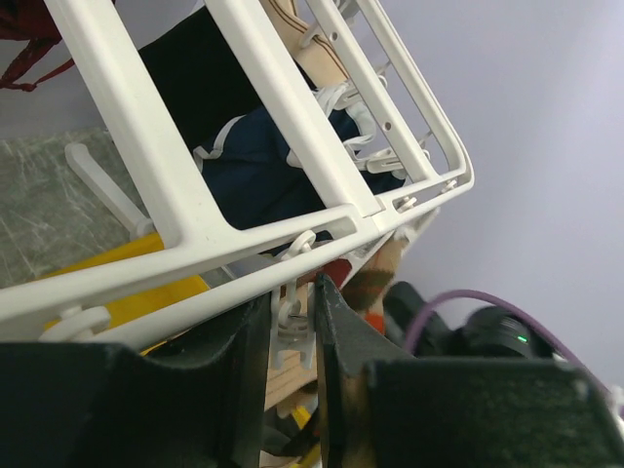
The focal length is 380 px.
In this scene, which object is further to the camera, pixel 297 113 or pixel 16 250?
pixel 16 250

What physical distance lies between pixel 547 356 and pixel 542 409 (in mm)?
347

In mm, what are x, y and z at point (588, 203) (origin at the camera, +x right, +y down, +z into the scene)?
(373, -45, 507)

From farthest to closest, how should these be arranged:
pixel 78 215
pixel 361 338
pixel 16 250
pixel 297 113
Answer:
pixel 78 215 → pixel 16 250 → pixel 297 113 → pixel 361 338

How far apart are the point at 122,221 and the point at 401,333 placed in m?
0.470

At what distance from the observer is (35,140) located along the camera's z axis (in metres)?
0.571

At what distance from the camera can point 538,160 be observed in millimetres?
508

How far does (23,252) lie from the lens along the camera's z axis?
0.473m

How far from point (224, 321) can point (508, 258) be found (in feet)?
1.871

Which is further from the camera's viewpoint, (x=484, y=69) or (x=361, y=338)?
(x=484, y=69)

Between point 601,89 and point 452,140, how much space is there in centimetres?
30.3

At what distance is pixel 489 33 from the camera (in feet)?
1.555

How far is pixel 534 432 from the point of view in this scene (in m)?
0.033

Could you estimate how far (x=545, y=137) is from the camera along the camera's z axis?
49.5cm

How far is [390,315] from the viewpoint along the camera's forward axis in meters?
0.332

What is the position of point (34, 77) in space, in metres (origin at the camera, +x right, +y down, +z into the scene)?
(-0.371, -0.214, 0.507)

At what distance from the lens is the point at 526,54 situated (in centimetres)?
46.9

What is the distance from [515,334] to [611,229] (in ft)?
1.071

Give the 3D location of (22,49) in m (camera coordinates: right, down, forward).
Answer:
(-0.338, -0.220, 0.443)

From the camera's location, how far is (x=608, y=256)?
524 mm

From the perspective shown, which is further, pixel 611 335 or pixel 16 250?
pixel 611 335

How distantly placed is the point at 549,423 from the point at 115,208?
646mm

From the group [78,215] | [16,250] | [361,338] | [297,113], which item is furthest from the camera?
[78,215]
